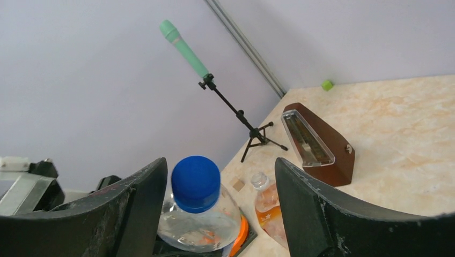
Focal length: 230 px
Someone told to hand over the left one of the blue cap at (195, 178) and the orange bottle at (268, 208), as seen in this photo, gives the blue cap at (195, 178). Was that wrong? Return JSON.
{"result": "no"}

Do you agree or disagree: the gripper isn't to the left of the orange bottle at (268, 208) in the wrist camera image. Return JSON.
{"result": "disagree"}

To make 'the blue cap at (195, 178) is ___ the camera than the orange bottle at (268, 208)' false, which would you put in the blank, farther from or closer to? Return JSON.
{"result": "farther from"}

